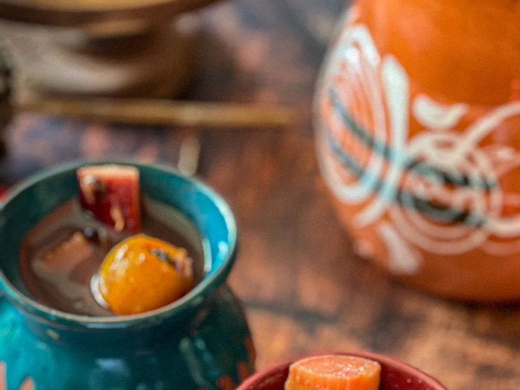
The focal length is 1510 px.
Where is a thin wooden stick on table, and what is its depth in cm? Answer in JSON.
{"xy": [159, 113], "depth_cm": 70.8}
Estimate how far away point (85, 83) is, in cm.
72.5
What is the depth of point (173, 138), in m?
0.701
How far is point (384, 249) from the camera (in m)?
0.621
